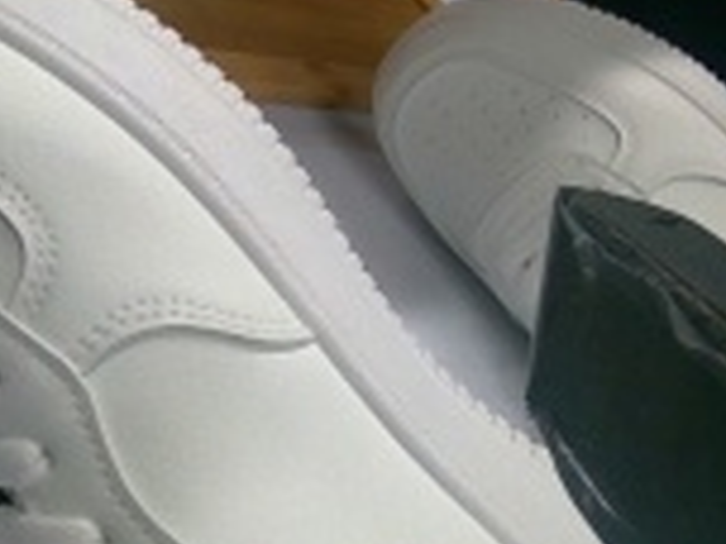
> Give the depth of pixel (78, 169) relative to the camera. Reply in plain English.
Maybe 17.5 centimeters.
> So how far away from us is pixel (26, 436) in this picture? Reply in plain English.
It's 17.0 centimeters away.
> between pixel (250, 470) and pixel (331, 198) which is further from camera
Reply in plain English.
It's pixel (331, 198).
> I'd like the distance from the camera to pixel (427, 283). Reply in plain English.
Depth: 40.8 centimeters.
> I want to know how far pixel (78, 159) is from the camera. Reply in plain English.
Looks like 17.5 centimeters.
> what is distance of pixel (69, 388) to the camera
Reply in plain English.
Close to 16.9 centimeters.
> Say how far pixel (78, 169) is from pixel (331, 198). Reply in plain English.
23.9 centimeters
